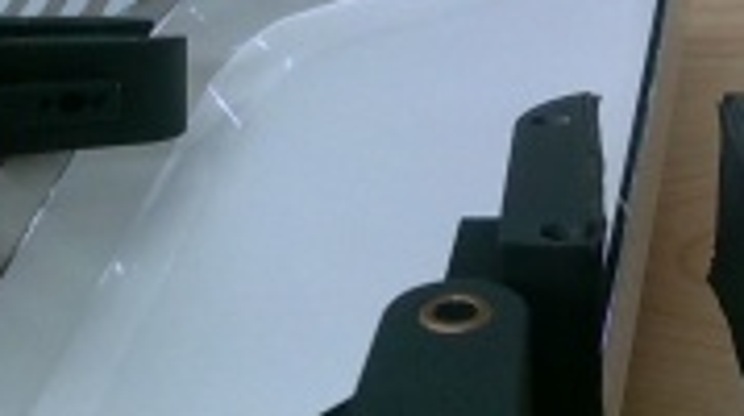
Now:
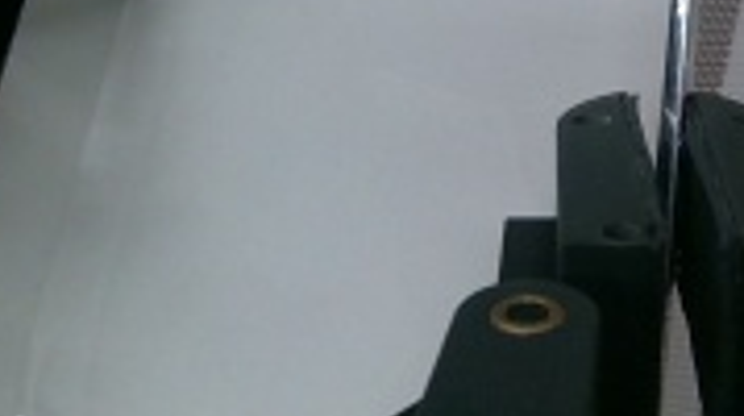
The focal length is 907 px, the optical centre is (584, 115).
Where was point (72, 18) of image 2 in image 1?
moved
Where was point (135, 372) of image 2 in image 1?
out of view
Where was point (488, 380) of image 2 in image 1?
on the gripper
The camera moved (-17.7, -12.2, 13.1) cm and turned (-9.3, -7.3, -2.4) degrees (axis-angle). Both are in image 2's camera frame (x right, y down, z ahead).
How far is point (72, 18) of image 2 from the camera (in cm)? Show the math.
Match in image 1: it moved, so can't triangulate
Depth ≈ 20.3 cm
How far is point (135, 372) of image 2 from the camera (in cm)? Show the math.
Match in image 1: out of view, so can't triangulate
Depth ≈ 17.3 cm
